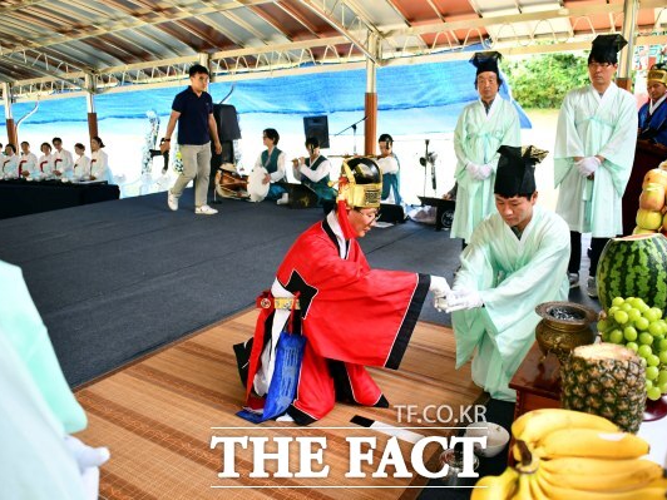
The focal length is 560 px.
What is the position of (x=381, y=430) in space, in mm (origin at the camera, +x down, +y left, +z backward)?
(777, -208, -2396)

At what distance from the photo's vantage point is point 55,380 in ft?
2.30

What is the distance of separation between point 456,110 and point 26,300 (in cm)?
775

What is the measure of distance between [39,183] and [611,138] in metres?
9.27

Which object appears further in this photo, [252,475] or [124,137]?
[124,137]

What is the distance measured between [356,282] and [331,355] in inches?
13.2

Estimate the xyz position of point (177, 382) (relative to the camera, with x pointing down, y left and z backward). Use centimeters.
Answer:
(67, 79, -284)

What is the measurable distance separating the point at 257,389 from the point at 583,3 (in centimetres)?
644

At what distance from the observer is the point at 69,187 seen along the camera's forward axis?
938 centimetres

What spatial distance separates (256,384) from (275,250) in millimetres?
3167

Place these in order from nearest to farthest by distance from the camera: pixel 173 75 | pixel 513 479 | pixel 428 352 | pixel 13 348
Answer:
pixel 13 348, pixel 513 479, pixel 428 352, pixel 173 75

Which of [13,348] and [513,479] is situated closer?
[13,348]

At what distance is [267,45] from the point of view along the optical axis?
9840mm

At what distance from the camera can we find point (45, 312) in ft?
12.8

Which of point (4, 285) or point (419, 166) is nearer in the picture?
point (4, 285)

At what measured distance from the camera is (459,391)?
2709 millimetres

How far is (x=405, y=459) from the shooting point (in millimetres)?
2194

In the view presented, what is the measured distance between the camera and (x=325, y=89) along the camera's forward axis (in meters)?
9.37

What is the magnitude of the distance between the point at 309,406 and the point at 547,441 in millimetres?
1695

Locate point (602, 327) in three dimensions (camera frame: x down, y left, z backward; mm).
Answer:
(184, -636, -1303)

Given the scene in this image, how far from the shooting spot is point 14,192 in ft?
32.9

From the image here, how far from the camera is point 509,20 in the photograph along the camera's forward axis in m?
7.10

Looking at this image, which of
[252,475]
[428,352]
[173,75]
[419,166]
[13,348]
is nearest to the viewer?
[13,348]
